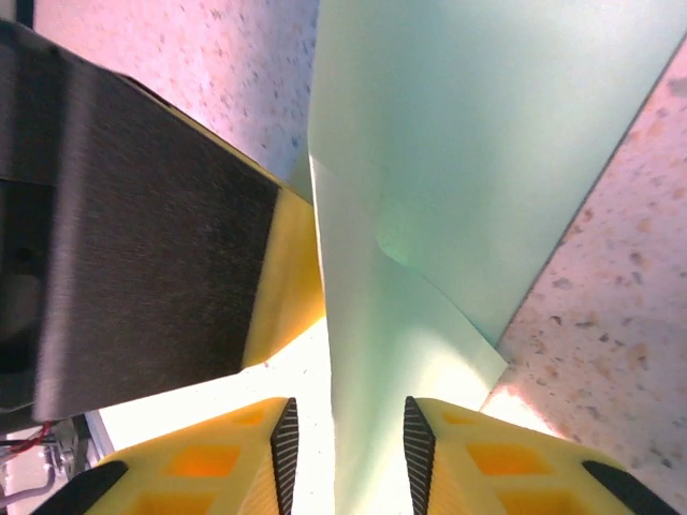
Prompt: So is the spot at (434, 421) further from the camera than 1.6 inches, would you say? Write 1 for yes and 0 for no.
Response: 1

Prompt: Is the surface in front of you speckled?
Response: Yes, it is speckled.

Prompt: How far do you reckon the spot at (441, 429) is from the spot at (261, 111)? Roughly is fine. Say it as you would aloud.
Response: Six inches

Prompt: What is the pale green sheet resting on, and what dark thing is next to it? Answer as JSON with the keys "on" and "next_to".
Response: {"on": "speckled surface", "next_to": "dark boxy object with a yellow edge"}

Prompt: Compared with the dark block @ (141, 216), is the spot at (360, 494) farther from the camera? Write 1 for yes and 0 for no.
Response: 1

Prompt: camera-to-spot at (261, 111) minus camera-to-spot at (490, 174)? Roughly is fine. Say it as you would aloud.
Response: Three inches

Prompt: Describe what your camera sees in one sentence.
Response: A folded pale green sheet lies on a speckled surface beside a dark, boxy object with a yellow edge, with two yellow gripper fingers with black ridged tips at the bottom.

